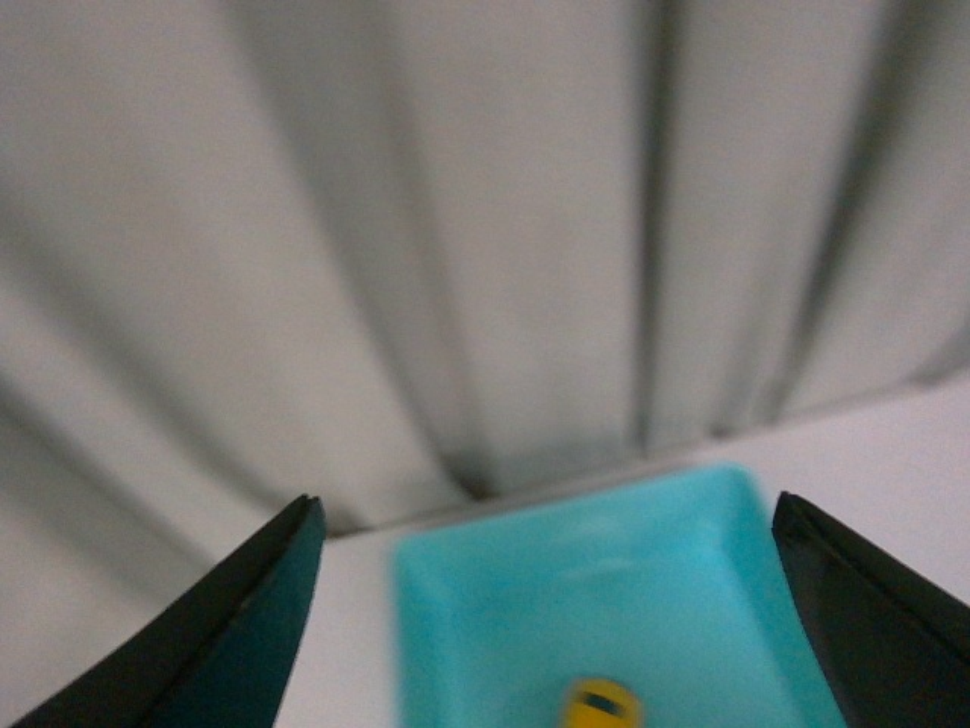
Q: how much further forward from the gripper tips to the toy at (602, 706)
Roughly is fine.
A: 15 cm
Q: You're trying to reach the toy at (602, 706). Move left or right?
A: right
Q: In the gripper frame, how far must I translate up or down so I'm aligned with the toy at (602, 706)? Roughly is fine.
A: down by 31 cm
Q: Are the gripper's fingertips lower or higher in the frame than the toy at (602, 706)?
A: higher
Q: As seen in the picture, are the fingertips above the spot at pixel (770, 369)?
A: no
